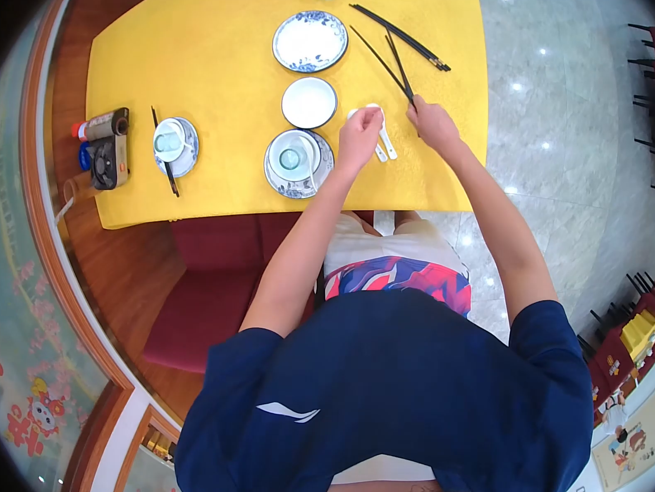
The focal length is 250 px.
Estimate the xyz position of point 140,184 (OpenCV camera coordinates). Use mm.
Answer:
(-574, -189, 605)

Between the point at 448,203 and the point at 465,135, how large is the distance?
0.176 meters

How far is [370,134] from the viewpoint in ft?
1.293

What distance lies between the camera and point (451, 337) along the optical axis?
0.248m

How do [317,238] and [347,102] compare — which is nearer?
[317,238]

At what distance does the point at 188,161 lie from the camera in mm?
568

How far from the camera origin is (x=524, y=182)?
3.764 feet

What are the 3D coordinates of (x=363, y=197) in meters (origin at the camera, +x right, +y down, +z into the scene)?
(0.085, -0.115, 0.588)

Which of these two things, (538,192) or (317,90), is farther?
(538,192)

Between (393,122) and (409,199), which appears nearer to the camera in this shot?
(393,122)

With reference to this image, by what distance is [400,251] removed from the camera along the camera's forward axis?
0.566 m

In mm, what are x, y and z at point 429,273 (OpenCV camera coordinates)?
(209, 57, 490)

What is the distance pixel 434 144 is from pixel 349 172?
0.554 feet

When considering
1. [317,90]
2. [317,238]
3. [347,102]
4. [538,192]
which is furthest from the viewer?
[538,192]

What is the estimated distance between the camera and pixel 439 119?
15.37 inches

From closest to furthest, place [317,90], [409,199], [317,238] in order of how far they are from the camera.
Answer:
[317,238], [317,90], [409,199]

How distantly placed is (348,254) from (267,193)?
251mm

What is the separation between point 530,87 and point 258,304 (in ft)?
5.653

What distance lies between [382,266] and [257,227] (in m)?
0.651

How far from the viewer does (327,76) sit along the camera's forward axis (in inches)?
18.55

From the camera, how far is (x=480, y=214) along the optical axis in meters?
0.357

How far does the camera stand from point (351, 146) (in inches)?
15.70

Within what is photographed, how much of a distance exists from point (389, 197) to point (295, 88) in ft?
1.074
